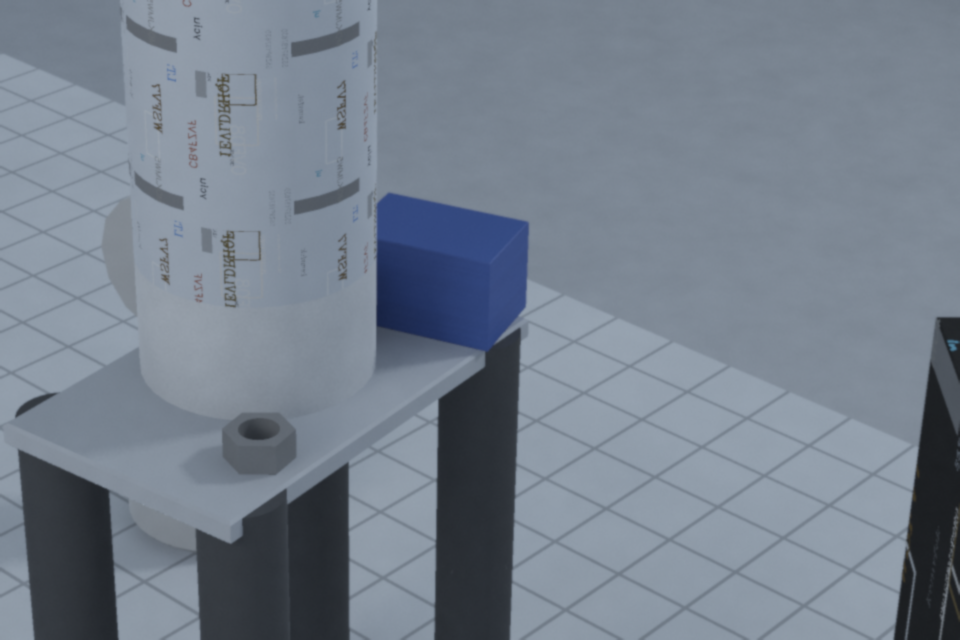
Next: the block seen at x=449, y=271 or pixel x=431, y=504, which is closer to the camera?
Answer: The block seen at x=449, y=271.
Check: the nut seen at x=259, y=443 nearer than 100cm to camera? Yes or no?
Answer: Yes.
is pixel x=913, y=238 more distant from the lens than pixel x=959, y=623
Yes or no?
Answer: Yes.
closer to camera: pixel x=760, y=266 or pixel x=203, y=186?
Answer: Pixel x=203, y=186.
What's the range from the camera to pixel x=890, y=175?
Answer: About 310.9cm.
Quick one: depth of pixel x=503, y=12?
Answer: About 358.8cm.
